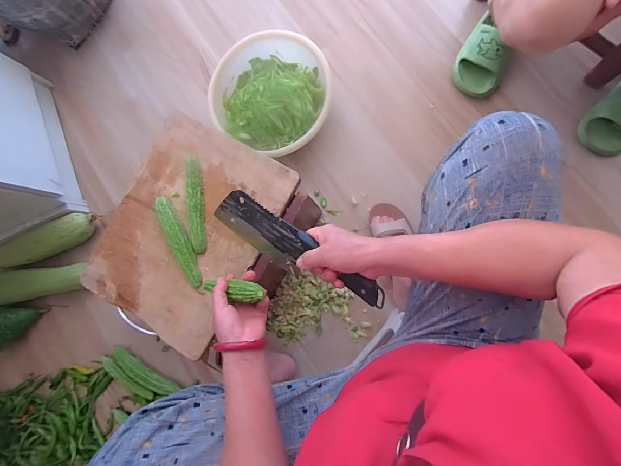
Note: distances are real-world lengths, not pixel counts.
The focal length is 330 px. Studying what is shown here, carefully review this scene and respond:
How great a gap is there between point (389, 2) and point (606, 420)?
944 mm

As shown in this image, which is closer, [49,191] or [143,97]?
[49,191]

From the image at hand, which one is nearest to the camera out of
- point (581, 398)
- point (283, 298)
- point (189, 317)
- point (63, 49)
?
point (581, 398)

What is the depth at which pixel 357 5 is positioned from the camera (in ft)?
2.760

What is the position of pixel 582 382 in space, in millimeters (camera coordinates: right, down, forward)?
(172, 94, 209)

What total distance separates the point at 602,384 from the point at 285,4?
100.0 cm

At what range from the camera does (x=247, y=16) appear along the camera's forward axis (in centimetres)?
87.8

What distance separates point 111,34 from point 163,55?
181 millimetres

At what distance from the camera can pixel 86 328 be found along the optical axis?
0.922m

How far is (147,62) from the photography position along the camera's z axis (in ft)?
3.022

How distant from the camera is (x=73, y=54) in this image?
0.971m

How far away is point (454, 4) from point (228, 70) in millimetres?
578

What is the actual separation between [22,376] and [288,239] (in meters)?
0.982

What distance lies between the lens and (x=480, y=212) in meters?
0.399

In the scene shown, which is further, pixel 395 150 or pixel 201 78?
pixel 201 78

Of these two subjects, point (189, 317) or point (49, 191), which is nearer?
point (189, 317)

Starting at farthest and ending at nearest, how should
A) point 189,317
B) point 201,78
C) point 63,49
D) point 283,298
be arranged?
1. point 63,49
2. point 201,78
3. point 283,298
4. point 189,317

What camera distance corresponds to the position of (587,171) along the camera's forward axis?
72.9 centimetres

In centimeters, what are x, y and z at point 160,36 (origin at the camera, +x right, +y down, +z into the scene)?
(-42.0, -54.8, 92.2)

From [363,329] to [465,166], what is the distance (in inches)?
19.35

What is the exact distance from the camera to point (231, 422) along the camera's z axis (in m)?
0.413

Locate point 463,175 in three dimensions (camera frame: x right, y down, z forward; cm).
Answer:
(19.0, -7.1, 41.2)

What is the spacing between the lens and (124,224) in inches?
25.54
